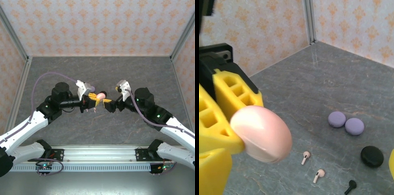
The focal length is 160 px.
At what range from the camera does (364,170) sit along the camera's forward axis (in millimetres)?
340

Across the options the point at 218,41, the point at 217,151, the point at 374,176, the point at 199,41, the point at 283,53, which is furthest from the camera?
the point at 283,53

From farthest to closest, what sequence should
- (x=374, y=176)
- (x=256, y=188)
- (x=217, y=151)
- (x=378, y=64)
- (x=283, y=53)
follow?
(x=283, y=53) > (x=378, y=64) > (x=256, y=188) > (x=374, y=176) > (x=217, y=151)

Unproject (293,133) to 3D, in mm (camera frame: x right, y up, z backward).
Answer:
(-8, -102, -449)

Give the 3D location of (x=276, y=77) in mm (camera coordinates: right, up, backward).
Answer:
(-84, 86, -672)

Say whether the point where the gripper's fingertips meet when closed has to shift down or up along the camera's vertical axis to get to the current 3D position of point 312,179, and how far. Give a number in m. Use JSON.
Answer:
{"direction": "down", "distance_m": 0.148}

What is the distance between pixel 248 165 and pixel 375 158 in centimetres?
30.5

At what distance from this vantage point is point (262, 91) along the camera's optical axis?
2.019ft

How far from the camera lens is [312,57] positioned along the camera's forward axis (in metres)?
0.739

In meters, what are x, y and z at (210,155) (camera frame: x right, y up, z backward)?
(-0.043, -0.029, -0.083)

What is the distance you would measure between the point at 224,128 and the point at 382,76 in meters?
0.578

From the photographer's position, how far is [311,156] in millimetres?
390

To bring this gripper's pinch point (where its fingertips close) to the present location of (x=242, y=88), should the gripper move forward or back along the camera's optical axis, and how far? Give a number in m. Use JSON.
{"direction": "forward", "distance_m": 0.051}

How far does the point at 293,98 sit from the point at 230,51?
1.264ft

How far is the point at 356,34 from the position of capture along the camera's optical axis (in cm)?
66.4

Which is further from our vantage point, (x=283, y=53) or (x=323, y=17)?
(x=283, y=53)

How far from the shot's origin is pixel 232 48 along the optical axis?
7.05 inches

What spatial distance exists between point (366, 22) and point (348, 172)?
21.78 inches

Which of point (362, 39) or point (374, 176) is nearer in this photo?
point (374, 176)

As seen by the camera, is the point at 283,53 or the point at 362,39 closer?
the point at 362,39

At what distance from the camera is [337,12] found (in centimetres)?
68.7

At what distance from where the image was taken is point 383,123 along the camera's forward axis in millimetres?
412

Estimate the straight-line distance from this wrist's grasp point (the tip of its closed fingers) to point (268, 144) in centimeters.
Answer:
3.2

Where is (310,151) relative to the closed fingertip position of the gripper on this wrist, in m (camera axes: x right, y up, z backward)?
(0.027, -0.101, -0.307)

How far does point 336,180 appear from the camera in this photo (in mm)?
339

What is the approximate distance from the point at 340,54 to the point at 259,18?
0.390 meters

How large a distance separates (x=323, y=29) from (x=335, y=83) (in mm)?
387
